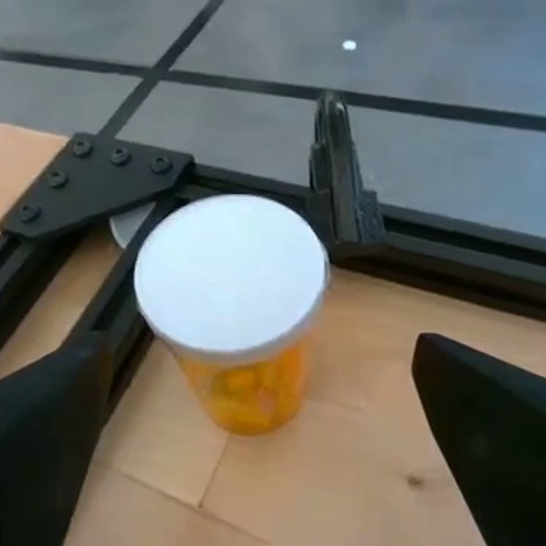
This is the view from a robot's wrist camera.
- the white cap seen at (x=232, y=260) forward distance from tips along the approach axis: 0.016 metres
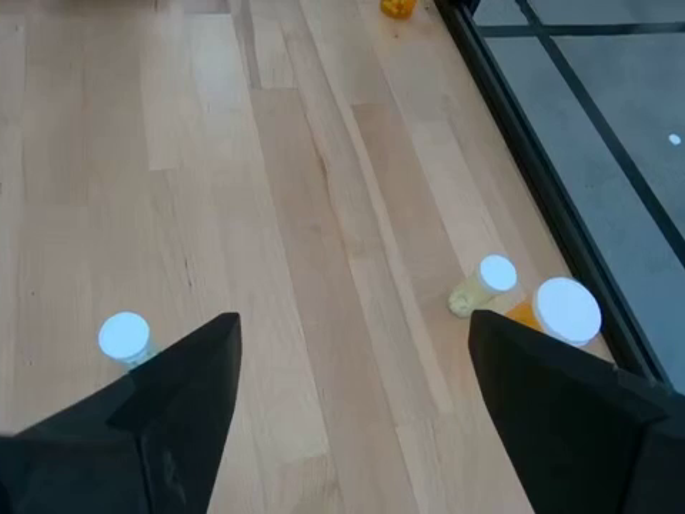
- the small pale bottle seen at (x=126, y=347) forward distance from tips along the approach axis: 0.121 metres
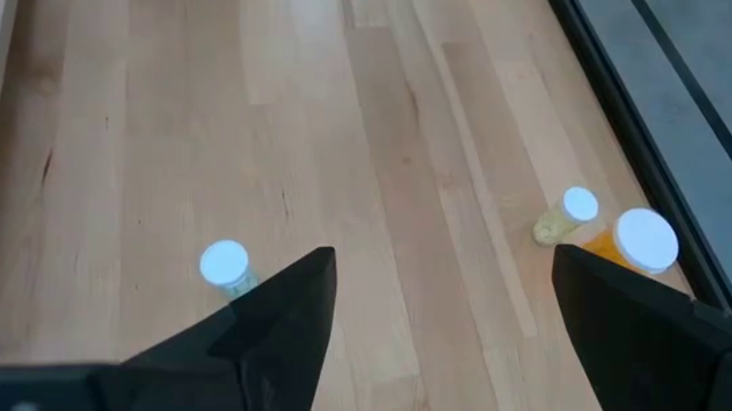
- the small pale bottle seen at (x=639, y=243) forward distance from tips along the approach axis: 0.175 metres
